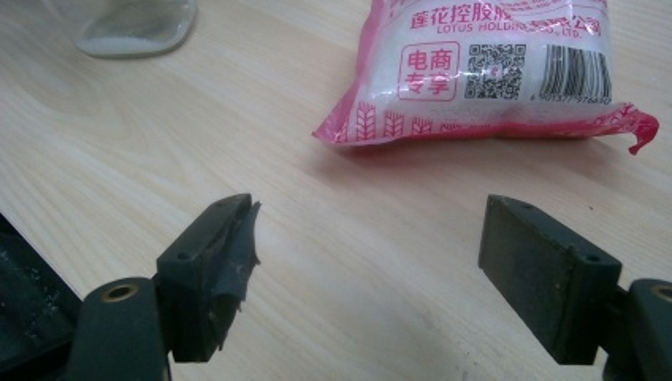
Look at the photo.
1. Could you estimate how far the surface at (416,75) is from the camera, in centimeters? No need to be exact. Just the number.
15
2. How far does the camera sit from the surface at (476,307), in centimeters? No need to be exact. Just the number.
13
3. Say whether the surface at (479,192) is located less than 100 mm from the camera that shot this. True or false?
false
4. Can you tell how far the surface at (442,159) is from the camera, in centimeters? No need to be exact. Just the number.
17
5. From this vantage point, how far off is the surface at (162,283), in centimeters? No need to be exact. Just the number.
7
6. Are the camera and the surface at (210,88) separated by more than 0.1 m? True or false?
true
